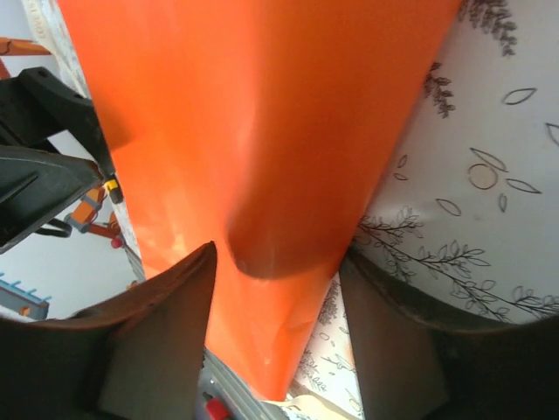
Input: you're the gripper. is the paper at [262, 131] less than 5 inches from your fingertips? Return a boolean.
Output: true
